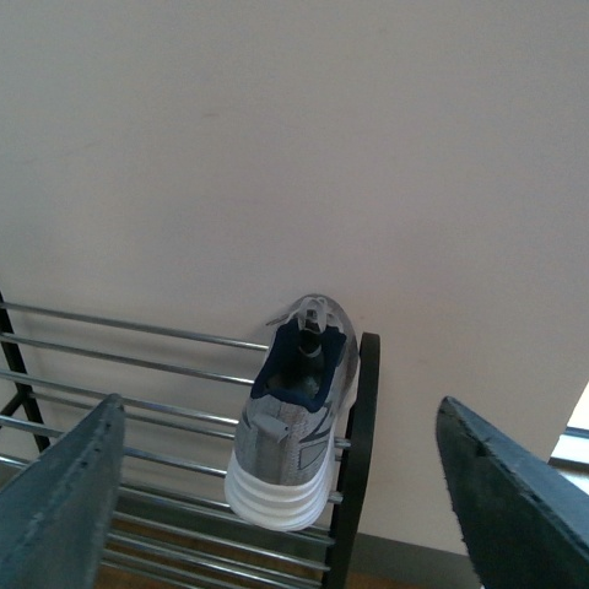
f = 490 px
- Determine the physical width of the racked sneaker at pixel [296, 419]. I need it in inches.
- Something like 2.7 inches.
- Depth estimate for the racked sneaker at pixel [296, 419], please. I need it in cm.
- 33.7 centimeters.
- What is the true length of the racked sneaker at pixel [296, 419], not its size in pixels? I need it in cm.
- 20.7 centimeters end to end.
